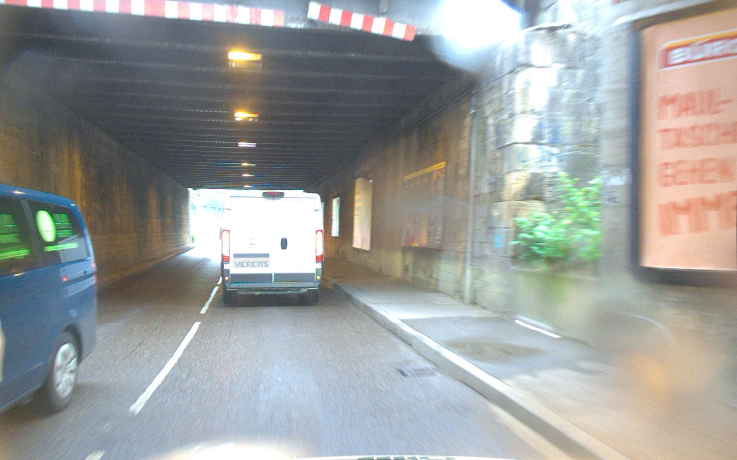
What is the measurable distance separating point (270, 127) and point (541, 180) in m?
12.4

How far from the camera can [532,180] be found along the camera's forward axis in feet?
32.4

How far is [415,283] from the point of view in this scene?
15.6m

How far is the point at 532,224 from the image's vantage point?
980 cm

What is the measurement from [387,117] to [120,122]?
8491 millimetres

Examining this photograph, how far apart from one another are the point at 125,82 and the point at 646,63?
11183 millimetres

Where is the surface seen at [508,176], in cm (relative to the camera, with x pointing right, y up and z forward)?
(221, 78, 1021)

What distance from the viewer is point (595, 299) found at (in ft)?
24.6

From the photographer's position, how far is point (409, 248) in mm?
16101

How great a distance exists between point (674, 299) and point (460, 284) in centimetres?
575

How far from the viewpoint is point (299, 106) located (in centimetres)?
1602

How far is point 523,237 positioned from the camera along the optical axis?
30.8ft

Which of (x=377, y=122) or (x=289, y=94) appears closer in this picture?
(x=289, y=94)

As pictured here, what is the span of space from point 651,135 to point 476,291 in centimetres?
512

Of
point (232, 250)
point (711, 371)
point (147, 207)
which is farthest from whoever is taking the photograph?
point (147, 207)

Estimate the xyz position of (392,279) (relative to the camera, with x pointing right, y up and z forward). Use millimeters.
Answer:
(517, -1419, 17328)

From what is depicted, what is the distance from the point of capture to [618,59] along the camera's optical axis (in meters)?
7.18

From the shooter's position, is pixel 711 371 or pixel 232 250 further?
pixel 232 250

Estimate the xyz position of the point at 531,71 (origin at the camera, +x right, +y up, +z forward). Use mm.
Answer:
(2520, 2359, 9932)

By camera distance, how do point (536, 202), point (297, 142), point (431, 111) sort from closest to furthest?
1. point (536, 202)
2. point (431, 111)
3. point (297, 142)

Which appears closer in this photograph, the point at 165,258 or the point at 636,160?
the point at 636,160

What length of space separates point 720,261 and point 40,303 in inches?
247

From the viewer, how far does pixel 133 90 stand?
50.1 feet
